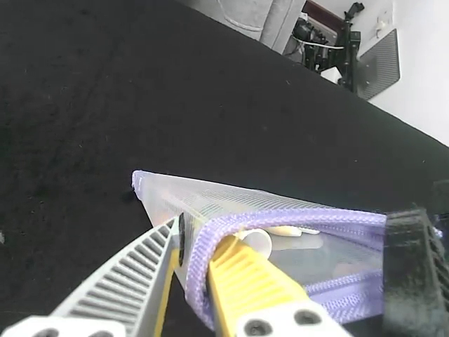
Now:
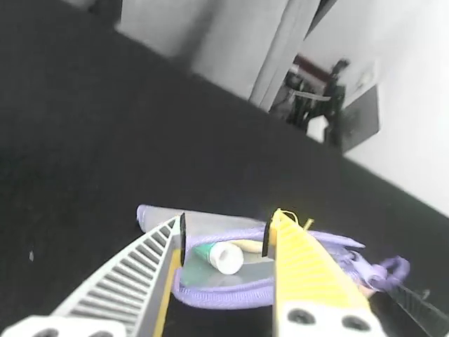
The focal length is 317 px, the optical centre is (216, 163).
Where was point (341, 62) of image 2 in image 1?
[356, 4]
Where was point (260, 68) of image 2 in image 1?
[271, 4]
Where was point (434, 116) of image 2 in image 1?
out of view
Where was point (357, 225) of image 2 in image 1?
[389, 185]
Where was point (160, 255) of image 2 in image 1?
on the gripper
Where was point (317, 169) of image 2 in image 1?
[343, 122]
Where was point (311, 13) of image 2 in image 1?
out of view
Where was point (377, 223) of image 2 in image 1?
[411, 182]
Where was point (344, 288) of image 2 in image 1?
on the gripper
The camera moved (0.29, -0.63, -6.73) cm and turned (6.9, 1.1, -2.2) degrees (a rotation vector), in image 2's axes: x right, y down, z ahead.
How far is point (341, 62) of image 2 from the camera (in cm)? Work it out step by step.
In image 1: (356, 4)
Lens distortion: small
Without the rotation = (356, 4) rotated by (-6.9, -1.1, 2.2) degrees = (347, 55)
Disparity in y = 55 - 62 = -7 px, too small to triangulate
Depth ≈ 169.2 cm
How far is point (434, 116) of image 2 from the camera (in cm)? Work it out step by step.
In image 1: out of view, so can't triangulate
Depth ≈ 102.0 cm
